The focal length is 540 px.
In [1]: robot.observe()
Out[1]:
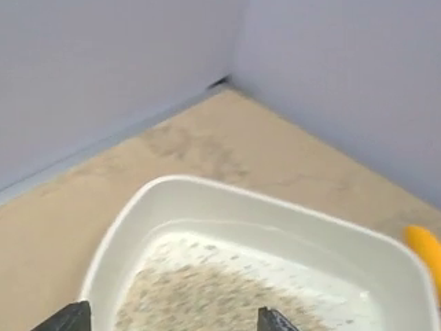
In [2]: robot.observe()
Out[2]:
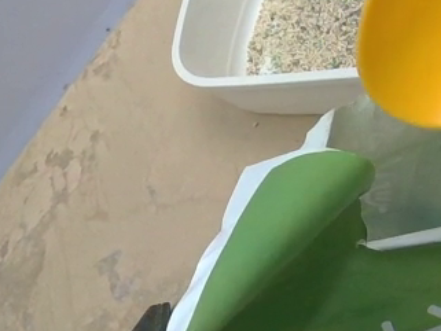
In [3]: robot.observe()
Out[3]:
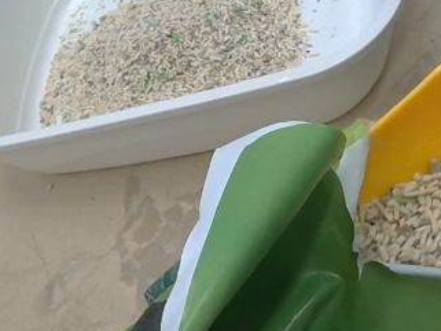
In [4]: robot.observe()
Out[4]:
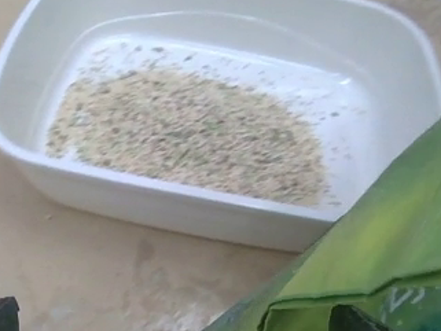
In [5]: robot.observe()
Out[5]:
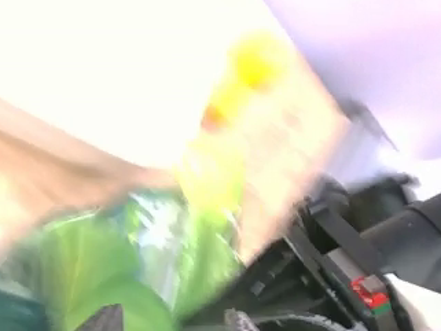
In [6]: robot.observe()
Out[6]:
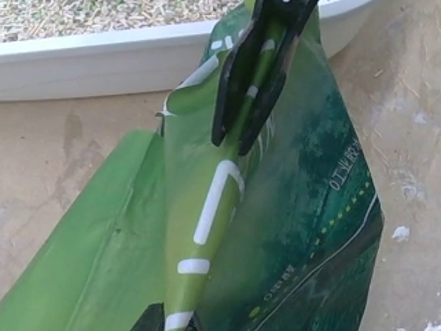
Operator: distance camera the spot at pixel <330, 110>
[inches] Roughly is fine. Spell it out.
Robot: eight inches
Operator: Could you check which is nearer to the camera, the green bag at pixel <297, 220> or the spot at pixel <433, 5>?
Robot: the green bag at pixel <297, 220>
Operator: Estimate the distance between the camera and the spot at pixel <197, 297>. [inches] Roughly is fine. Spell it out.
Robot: five inches
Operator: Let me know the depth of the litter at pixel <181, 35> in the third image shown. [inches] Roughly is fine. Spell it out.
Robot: eighteen inches
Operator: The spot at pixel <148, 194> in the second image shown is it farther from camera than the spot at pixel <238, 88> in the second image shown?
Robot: yep
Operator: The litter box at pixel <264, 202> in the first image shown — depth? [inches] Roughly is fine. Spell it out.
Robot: twenty-six inches
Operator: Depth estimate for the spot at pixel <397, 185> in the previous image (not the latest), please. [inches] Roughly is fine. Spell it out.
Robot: twenty-one inches
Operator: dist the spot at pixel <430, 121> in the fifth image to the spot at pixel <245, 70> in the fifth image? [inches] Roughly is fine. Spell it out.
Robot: twelve inches
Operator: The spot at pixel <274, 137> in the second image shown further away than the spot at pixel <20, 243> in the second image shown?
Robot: nope
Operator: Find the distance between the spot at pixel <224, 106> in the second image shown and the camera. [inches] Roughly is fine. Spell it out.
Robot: twenty-one inches
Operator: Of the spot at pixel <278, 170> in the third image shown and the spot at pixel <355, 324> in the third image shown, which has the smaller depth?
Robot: the spot at pixel <278, 170> in the third image shown
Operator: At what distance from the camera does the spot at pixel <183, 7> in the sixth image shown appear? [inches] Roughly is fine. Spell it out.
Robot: fifteen inches
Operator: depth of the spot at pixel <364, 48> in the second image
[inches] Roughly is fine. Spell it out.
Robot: six inches
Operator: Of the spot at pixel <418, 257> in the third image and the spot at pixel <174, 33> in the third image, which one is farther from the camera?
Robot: the spot at pixel <174, 33> in the third image
